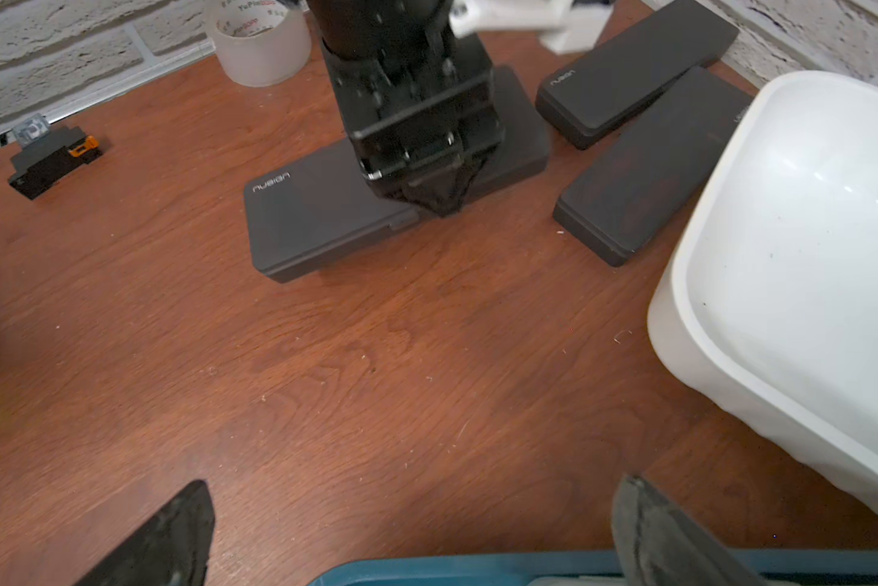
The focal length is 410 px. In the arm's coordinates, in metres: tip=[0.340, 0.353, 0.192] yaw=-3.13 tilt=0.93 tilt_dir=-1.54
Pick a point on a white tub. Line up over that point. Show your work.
White tub: at (704, 290)
Where the gripper would land: (424, 495)
Gap right in the image: about 0.203 m
Gap up in the image: about 0.126 m
Image right, in the arm's axes = (cos(yaw), sin(yaw)) = (cos(-3.13), sin(-3.13)) = (-1.000, -0.012)
Image up, in the arm's axes = (-sin(yaw), cos(yaw)) = (0.012, -1.000)
Move = gap right * image right + gap up * image up = 0.203 * (-1.000, -0.012) + 0.126 * (0.012, -1.000) = (-0.201, -0.128) m
Goal = tip + move = (0.340, 0.353) + (-0.201, -0.128) = (0.139, 0.225) m
Length of the move = sqrt((-0.201)^2 + (-0.128)^2) = 0.238 m
Lined up to begin with (within 0.02 m)? 0.238 >= 0.02, so no
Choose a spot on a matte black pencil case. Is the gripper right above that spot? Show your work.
Matte black pencil case: at (308, 221)
Where the gripper would land: (424, 495)
Gap right in the image: about -0.077 m
Gap up in the image: about 0.149 m
Image right, in the arm's axes = (cos(yaw), sin(yaw)) = (cos(-3.13), sin(-3.13)) = (-1.000, -0.012)
Image up, in the arm's axes = (-sin(yaw), cos(yaw)) = (0.012, -1.000)
Move = gap right * image right + gap up * image up = -0.077 * (-1.000, -0.012) + 0.149 * (0.012, -1.000) = (0.079, -0.148) m
Goal = tip + move = (0.340, 0.353) + (0.079, -0.148) = (0.419, 0.205) m
Length of the move = sqrt(0.079^2 + (-0.148)^2) = 0.168 m
Lined up (within 0.02 m)? 0.168 >= 0.02, so no
